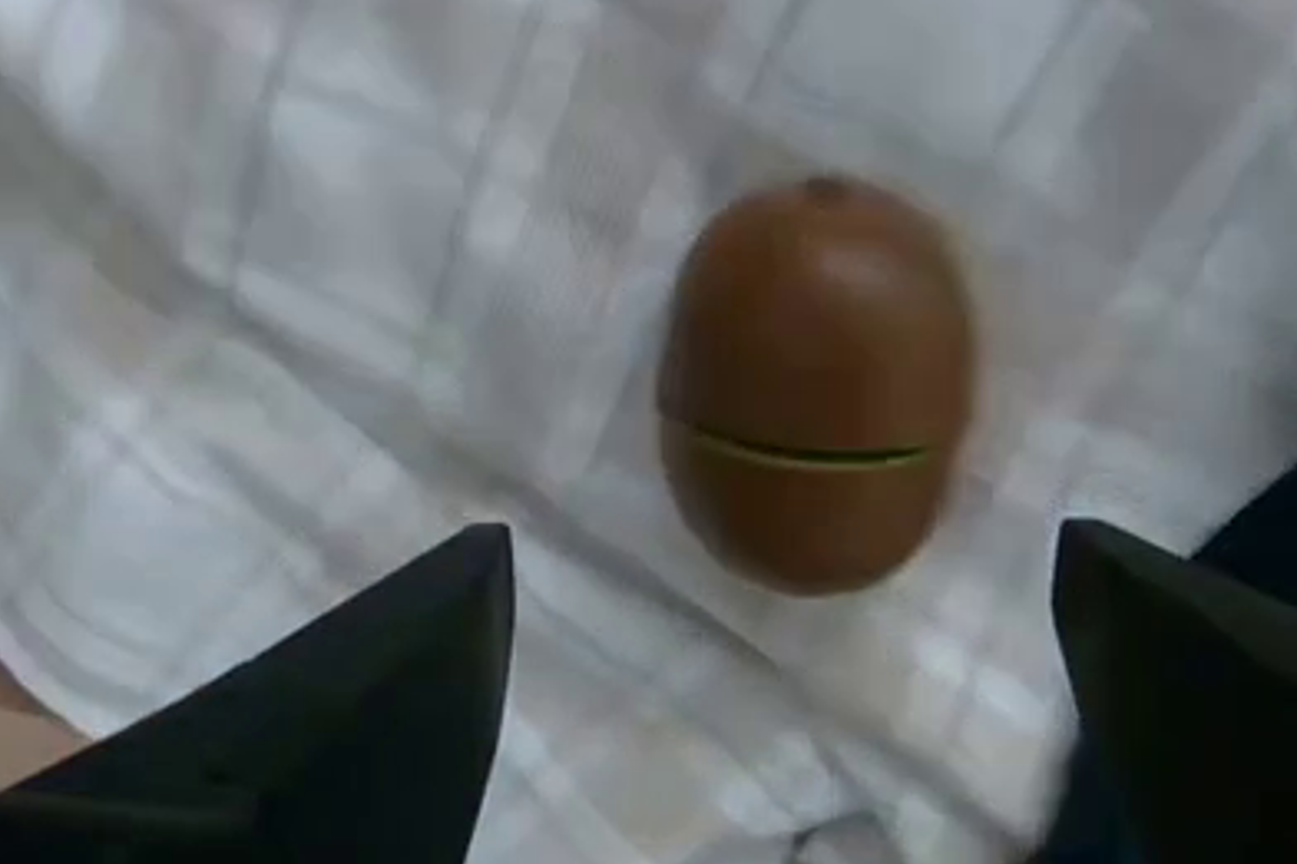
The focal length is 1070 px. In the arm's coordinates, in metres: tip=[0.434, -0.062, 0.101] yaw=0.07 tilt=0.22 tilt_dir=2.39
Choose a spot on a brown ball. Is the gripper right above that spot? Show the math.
Brown ball: at (818, 362)
Going straight down, the gripper lands at: (816, 447)
Gap right in the picture ≈ 0.000 m
Gap up in the picture ≈ 0.012 m
Picture right, in the arm's axes = (cos(yaw), sin(yaw)) = (cos(0.07), sin(0.07)) = (0.998, 0.070)
Picture up, in the arm's axes = (-sin(yaw), cos(yaw)) = (-0.070, 0.998)
Move = gap right · picture right + gap up · picture up = 0.000 · (0.998, 0.070) + 0.012 · (-0.070, 0.998) = (-0.001, 0.012) m
New position = tip + move = (0.434, -0.062) + (-0.001, 0.012) = (0.433, -0.050) m
Distance to move = √((-0.001)² + 0.012²) = 0.012 m
Lined up (within 0.02 m)? 0.012 < 0.02, so yes
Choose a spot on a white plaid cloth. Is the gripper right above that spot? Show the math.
White plaid cloth: at (200, 117)
Going straight down, the gripper lands at: (816, 447)
Gap right in the picture ≈ -0.110 m
Gap up in the picture ≈ 0.048 m
Picture right, in the arm's axes = (cos(yaw), sin(yaw)) = (cos(0.07), sin(0.07)) = (0.998, 0.070)
Picture up, in the arm's axes = (-sin(yaw), cos(yaw)) = (-0.070, 0.998)
Move = gap right · picture right + gap up · picture up = -0.110 · (0.998, 0.070) + 0.048 · (-0.070, 0.998) = (-0.113, 0.040) m
New position = tip + move = (0.434, -0.062) + (-0.113, 0.040) = (0.321, -0.022) m
Distance to move = √((-0.113)² + 0.040²) = 0.120 m
Lined up (within 0.02 m)? 0.120 ≥ 0.02, so no
